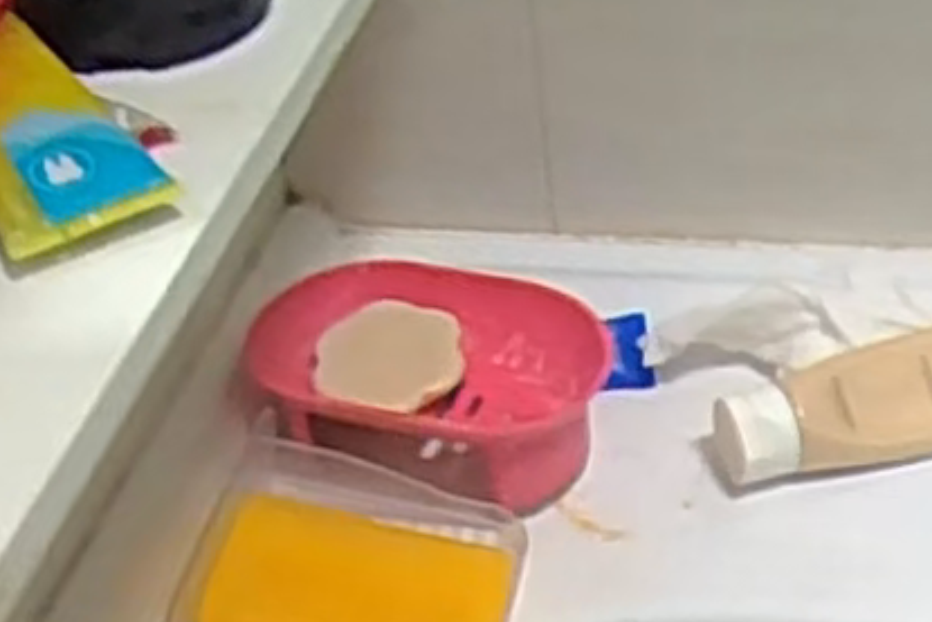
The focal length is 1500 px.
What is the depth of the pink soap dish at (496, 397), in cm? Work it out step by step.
Endpoints: (249, 327), (591, 446)
Real size ≈ 15.7 cm
Size in pixels = √((591 − 249)² + (446 − 327)²) = 362 px
Distance from the camera = focal length × real size / size in pixels = 1500 × 15.7 / 362 = 65.1 cm
